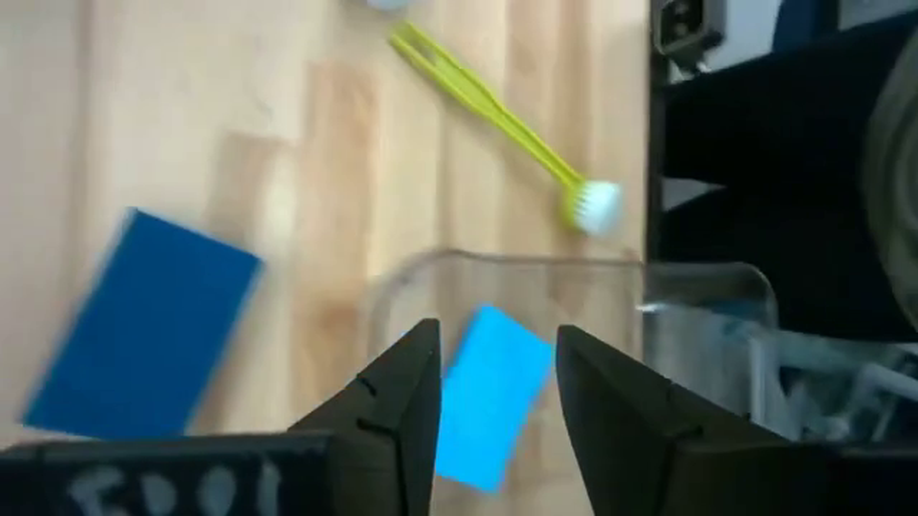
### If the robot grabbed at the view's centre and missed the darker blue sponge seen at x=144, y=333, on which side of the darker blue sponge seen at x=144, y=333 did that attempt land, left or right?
Right

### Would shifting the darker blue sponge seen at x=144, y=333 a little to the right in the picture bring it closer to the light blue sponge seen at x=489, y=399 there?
Yes

